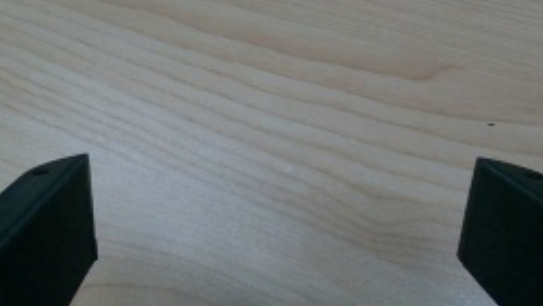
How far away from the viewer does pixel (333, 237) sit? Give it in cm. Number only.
13.6

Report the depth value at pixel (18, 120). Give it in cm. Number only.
15.8

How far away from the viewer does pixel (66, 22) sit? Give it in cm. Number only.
19.0

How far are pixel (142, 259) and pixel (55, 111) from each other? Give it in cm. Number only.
6.8

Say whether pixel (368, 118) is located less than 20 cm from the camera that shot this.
Yes

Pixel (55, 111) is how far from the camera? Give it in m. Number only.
0.161

